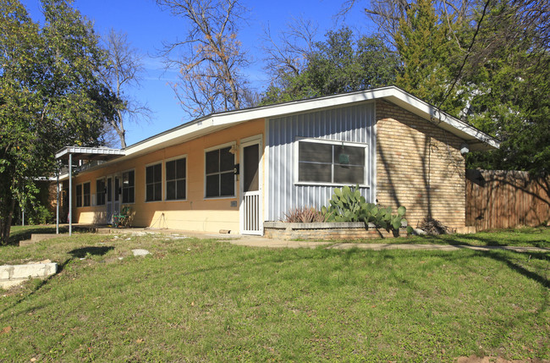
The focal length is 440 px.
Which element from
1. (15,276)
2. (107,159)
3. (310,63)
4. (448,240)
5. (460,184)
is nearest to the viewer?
(15,276)

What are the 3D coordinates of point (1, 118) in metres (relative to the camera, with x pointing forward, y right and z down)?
(11.09, -6.84, -1.57)

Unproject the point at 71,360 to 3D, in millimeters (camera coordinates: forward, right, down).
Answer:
(4219, -1935, 1706)

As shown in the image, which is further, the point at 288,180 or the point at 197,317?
the point at 288,180

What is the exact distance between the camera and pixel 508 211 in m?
14.4

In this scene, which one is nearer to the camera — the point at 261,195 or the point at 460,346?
the point at 460,346

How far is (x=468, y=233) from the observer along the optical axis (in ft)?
41.4

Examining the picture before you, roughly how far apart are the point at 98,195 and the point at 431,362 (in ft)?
66.5

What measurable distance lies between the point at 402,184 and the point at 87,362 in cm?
936

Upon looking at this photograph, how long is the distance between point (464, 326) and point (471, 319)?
0.21 metres

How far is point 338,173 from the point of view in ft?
36.1

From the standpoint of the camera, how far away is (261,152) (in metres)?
10.3

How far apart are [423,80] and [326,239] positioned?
1191 centimetres

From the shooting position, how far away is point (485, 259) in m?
6.71

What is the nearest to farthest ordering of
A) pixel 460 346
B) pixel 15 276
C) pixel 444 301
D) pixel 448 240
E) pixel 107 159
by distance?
pixel 460 346
pixel 444 301
pixel 15 276
pixel 448 240
pixel 107 159

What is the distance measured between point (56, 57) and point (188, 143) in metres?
4.95

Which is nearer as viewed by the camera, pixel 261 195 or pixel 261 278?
pixel 261 278

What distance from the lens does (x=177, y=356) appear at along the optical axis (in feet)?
13.7

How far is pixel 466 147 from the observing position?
1280cm

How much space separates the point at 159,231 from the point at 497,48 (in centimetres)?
996

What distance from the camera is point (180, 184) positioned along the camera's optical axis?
1412cm

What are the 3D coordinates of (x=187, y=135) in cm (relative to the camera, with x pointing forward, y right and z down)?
(1152, -227, -119)

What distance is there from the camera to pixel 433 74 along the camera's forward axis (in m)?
18.3
